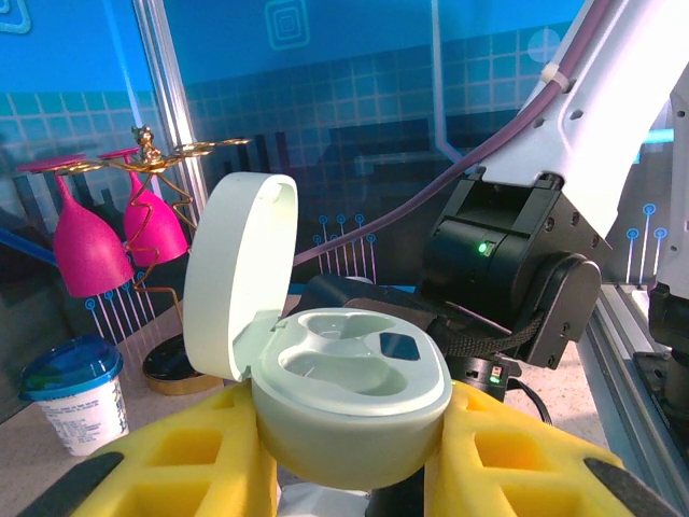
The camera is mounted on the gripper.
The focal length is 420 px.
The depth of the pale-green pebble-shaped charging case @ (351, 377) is 8 centimetres.
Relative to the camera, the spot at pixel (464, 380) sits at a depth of 20 centimetres.
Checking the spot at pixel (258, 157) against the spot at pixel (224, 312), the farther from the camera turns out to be the spot at pixel (258, 157).
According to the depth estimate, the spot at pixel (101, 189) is 68 centimetres from the camera.
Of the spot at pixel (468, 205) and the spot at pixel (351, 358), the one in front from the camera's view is the spot at pixel (351, 358).
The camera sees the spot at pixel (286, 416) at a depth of 7 centimetres.
